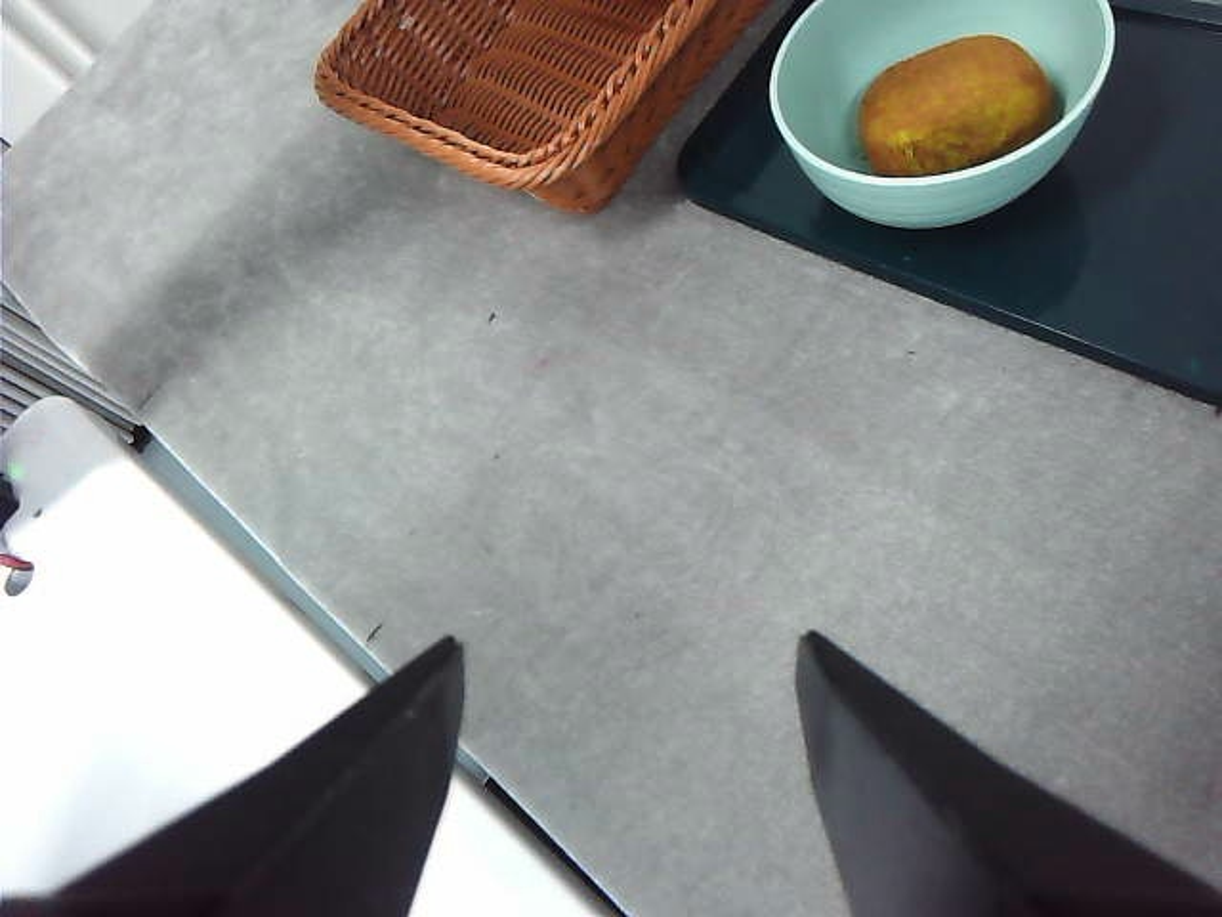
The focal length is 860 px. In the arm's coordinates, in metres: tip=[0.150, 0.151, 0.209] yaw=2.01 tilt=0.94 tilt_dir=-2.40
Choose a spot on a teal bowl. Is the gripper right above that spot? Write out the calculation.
Teal bowl: at (917, 197)
Where the gripper would land: (846, 818)
Gap right in the image ≈ 0.057 m
Gap up in the image ≈ 0.196 m
Image right, in the arm's axes = (cos(yaw), sin(yaw)) = (cos(2.01), sin(2.01)) = (-0.425, 0.905)
Image up, in the arm's axes = (-sin(yaw), cos(yaw)) = (-0.905, -0.425)
Move = gap right × image right + gap up × image up = 0.057 × (-0.425, 0.905) + 0.196 × (-0.905, -0.425) = (-0.202, -0.032) m
Target = tip + move = (0.150, 0.151) + (-0.202, -0.032) = (-0.052, 0.119) m
Length of the move = √((-0.202)² + (-0.032)²) = 0.205 m
Lined up (within 0.02 m)? 0.205 ≥ 0.02, so no
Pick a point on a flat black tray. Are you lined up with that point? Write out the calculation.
Flat black tray: at (1127, 251)
Where the gripper would land: (846, 818)
Gap right in the image ≈ 0.126 m
Gap up in the image ≈ 0.190 m
Image right, in the arm's axes = (cos(yaw), sin(yaw)) = (cos(2.01), sin(2.01)) = (-0.425, 0.905)
Image up, in the arm's axes = (-sin(yaw), cos(yaw)) = (-0.905, -0.425)
Move = gap right × image right + gap up × image up = 0.126 × (-0.425, 0.905) + 0.190 × (-0.905, -0.425) = (-0.226, 0.033) m
Target = tip + move = (0.150, 0.151) + (-0.226, 0.033) = (-0.076, 0.184) m
Length of the move = √((-0.226)² + 0.033²) = 0.228 m
Lined up (within 0.02 m)? 0.228 ≥ 0.02, so no
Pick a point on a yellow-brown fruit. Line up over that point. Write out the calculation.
Yellow-brown fruit: at (955, 106)
Where the gripper would land: (846, 818)
Gap right in the image ≈ 0.075 m
Gap up in the image ≈ 0.233 m
Image right, in the arm's axes = (cos(yaw), sin(yaw)) = (cos(2.01), sin(2.01)) = (-0.425, 0.905)
Image up, in the arm's axes = (-sin(yaw), cos(yaw)) = (-0.905, -0.425)
Move = gap right × image right + gap up × image up = 0.075 × (-0.425, 0.905) + 0.233 × (-0.905, -0.425) = (-0.243, -0.031) m
Target = tip + move = (0.150, 0.151) + (-0.243, -0.031) = (-0.093, 0.120) m
Length of the move = √((-0.243)² + (-0.031)²) = 0.245 m
Lined up to begin with (within 0.02 m)? 0.245 ≥ 0.02, so no
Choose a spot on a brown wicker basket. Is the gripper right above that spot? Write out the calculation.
Brown wicker basket: at (518, 79)
Where the gripper would land: (846, 818)
Gap right in the image ≈ -0.130 m
Gap up in the image ≈ 0.380 m
Image right, in the arm's axes = (cos(yaw), sin(yaw)) = (cos(2.01), sin(2.01)) = (-0.425, 0.905)
Image up, in the arm's axes = (-sin(yaw), cos(yaw)) = (-0.905, -0.425)
Move = gap right × image right + gap up × image up = -0.130 × (-0.425, 0.905) + 0.380 × (-0.905, -0.425) = (-0.289, -0.279) m
Target = tip + move = (0.150, 0.151) + (-0.289, -0.279) = (-0.139, -0.128) m
Length of the move = √((-0.289)² + (-0.279)²) = 0.402 m
Lined up (within 0.02 m)? 0.402 ≥ 0.02, so no
